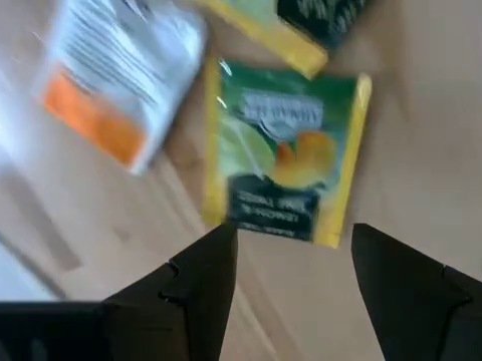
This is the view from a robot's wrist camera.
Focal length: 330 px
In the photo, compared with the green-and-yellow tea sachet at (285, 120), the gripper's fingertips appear lower.
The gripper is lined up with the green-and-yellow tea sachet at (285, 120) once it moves 0.4 centimeters to the left and 3.4 centimeters up.
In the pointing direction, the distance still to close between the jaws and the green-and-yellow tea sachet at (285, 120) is 3.7 centimeters.
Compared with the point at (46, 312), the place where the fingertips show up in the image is higher.
